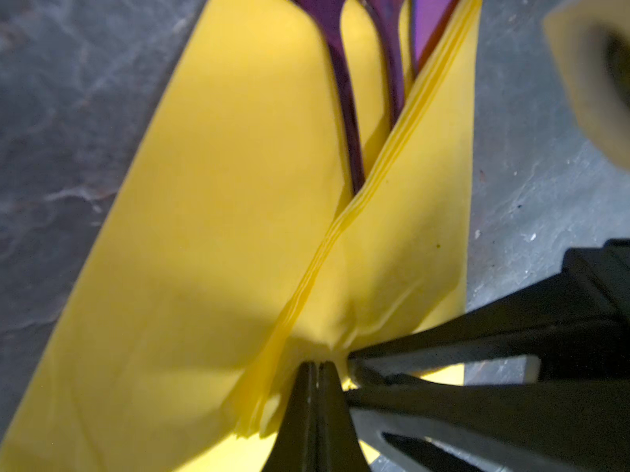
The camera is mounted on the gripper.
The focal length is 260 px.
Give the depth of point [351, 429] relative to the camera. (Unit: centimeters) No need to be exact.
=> approx. 7 cm
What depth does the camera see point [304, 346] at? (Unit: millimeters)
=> approx. 90 mm
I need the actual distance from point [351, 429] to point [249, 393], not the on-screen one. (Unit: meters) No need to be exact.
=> approx. 0.04 m
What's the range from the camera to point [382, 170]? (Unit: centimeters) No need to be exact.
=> approx. 8 cm
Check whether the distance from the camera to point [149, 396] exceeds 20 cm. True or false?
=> false
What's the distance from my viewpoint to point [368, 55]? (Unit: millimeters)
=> approx. 71 mm
